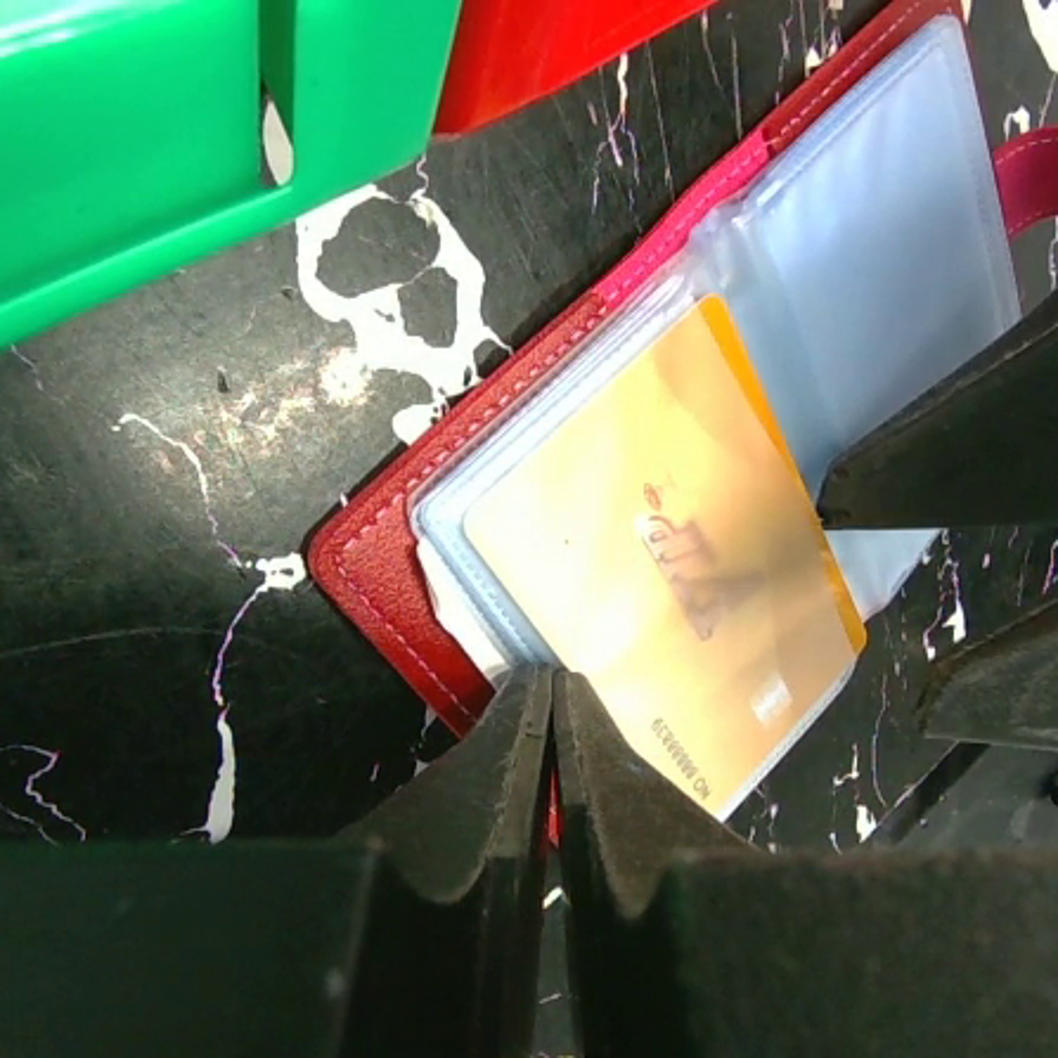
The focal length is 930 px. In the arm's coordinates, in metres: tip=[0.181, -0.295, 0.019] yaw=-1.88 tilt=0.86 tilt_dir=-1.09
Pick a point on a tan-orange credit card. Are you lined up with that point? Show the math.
Tan-orange credit card: pixel (654, 538)
Where the gripper would land if lowered straight down: (525, 677)
Error right in the image ≈ 0.018 m
Error up in the image ≈ 0.023 m
Image right, in the arm's axes = (cos(yaw), sin(yaw)) = (cos(-1.88), sin(-1.88)) = (-0.304, -0.953)
Image up, in the arm's axes = (-sin(yaw), cos(yaw)) = (0.953, -0.304)
Move = error right × image right + error up × image up = 0.018 × (-0.304, -0.953) + 0.023 × (0.953, -0.304) = (0.016, -0.024) m
Target = tip + move = (0.181, -0.295) + (0.016, -0.024) = (0.197, -0.319) m
Distance to move = √(0.016² + (-0.024)²) = 0.029 m
Lined up (within 0.02 m)? 0.029 ≥ 0.02, so no
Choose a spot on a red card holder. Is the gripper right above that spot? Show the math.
Red card holder: pixel (1054, 171)
Where the gripper would land if lowered straight down: (525, 677)
Error right in the image ≈ 0.124 m
Error up in the image ≈ 0.087 m
Image right, in the arm's axes = (cos(yaw), sin(yaw)) = (cos(-1.88), sin(-1.88)) = (-0.304, -0.953)
Image up, in the arm's axes = (-sin(yaw), cos(yaw)) = (0.953, -0.304)
Move = error right × image right + error up × image up = 0.124 × (-0.304, -0.953) + 0.087 × (0.953, -0.304) = (0.045, -0.145) m
Target = tip + move = (0.181, -0.295) + (0.045, -0.145) = (0.226, -0.440) m
Distance to move = √(0.045² + (-0.145)²) = 0.152 m
Lined up (within 0.02 m)? 0.152 ≥ 0.02, so no
